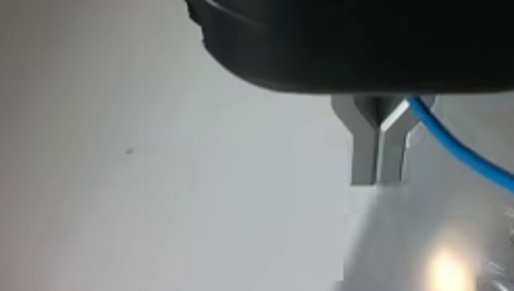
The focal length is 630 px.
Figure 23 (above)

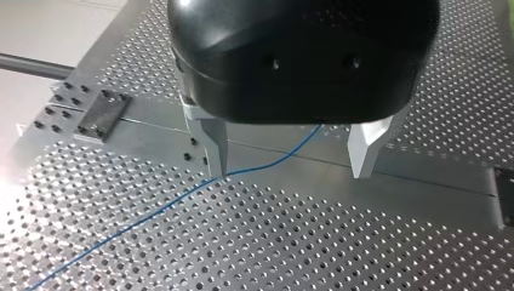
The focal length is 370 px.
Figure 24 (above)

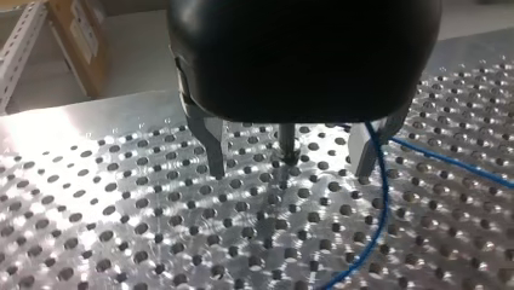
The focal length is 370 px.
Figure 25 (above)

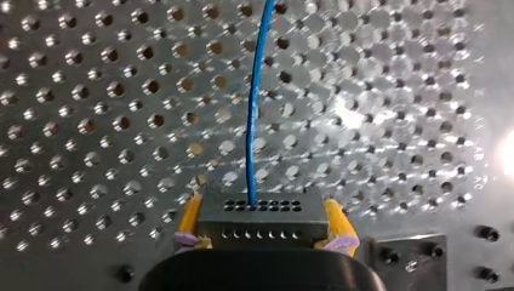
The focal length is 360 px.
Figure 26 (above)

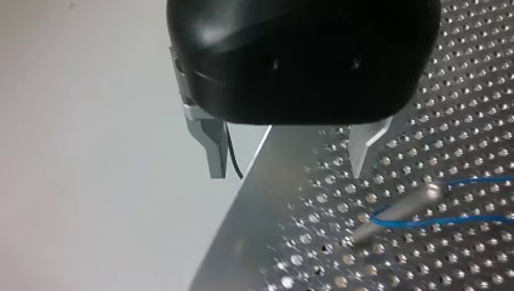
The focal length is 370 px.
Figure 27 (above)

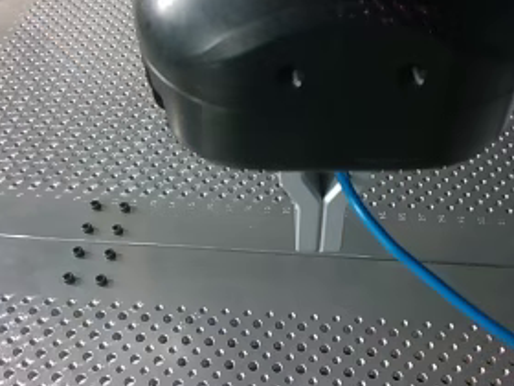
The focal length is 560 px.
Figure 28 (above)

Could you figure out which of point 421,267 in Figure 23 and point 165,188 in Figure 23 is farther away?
point 165,188 in Figure 23

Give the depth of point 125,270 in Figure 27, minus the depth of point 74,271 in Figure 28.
-214 mm

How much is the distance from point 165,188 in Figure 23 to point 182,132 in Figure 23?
29 mm

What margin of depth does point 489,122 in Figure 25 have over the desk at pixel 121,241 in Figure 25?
59 mm

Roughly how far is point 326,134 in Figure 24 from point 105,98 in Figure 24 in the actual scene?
364 mm

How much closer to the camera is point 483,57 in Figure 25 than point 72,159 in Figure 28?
297 mm

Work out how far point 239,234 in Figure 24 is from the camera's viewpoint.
476 mm

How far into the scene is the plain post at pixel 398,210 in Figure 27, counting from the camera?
219 mm

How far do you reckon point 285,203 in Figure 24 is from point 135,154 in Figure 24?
234 mm

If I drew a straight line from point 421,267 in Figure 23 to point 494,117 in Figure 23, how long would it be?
62 mm

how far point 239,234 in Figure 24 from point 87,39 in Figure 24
1676 mm

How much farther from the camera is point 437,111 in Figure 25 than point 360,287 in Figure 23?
61 mm

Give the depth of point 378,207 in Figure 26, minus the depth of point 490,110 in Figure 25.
-41 mm

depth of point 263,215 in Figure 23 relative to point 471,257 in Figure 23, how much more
53 mm

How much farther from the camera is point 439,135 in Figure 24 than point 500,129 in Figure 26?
352 mm

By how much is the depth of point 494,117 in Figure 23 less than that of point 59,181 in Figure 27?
116 mm

